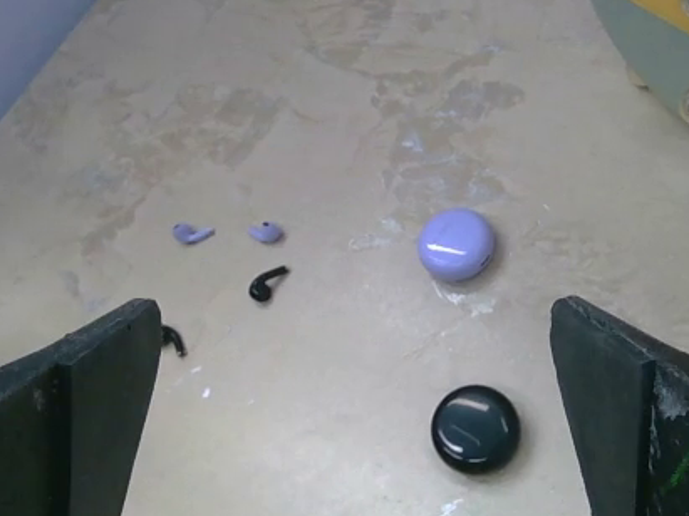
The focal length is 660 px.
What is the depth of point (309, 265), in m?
0.479
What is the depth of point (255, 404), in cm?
43.7
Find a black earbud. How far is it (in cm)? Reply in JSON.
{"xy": [260, 290], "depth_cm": 47.3}
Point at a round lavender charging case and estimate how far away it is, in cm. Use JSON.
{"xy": [455, 247], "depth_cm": 41.6}
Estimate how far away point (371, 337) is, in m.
0.429
